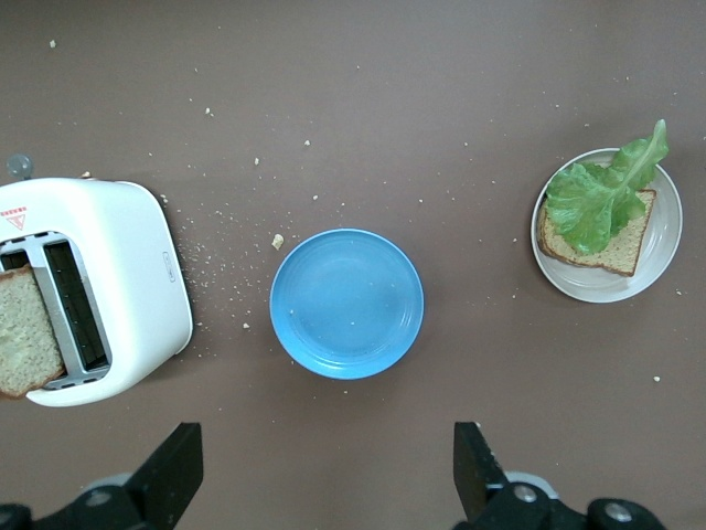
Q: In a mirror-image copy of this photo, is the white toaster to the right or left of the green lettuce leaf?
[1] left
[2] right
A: 2
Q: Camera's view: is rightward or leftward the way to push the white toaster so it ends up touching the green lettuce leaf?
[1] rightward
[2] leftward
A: 1
